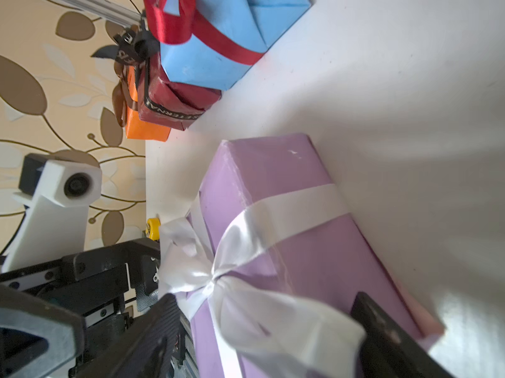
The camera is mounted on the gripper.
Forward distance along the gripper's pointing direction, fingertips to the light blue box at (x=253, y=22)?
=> about 5.7 inches
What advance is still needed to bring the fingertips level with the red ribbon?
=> about 4.6 inches
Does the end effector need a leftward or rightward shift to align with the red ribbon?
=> left
